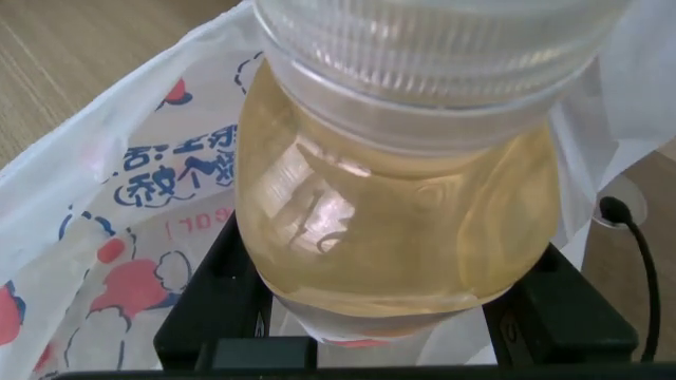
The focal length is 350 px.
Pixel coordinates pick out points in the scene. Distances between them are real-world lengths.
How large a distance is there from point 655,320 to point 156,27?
0.444 metres

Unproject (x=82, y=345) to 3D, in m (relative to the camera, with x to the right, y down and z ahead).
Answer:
(-0.155, 0.097, 0.207)

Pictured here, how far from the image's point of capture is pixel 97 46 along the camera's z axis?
0.293 meters

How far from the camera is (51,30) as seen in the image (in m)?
0.301

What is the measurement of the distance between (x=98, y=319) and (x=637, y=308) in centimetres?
34.6

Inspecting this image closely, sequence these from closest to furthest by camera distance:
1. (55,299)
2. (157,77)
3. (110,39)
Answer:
1. (157,77)
2. (55,299)
3. (110,39)

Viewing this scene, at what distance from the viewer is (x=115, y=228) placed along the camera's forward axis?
232 millimetres

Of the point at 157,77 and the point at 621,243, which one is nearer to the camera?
the point at 157,77

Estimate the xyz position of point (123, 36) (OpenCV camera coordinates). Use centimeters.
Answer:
(-18.9, -13.4, 30.1)

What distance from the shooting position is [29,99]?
0.260m

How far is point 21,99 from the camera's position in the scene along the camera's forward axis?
0.850ft

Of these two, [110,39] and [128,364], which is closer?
[128,364]

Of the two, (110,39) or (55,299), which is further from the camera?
(110,39)

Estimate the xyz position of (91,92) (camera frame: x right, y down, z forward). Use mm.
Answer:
(-193, -75, 267)

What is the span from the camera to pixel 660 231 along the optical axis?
9.49 inches

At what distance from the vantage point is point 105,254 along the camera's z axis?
0.231 m

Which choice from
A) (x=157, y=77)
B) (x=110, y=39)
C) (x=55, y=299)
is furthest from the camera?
(x=110, y=39)

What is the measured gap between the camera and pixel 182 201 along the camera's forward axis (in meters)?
0.249

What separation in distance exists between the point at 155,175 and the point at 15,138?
0.107 m

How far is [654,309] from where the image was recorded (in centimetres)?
21.9

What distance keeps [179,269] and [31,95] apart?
183 mm

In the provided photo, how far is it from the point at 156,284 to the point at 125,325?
0.029 metres

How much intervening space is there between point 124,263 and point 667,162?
15.08 inches
